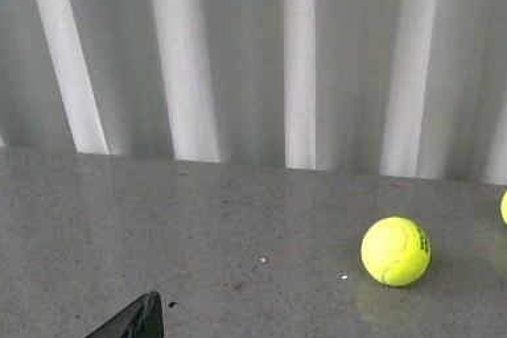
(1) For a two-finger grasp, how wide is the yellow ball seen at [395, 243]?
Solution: approximately 63 mm
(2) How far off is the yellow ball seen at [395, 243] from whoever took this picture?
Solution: approximately 490 mm
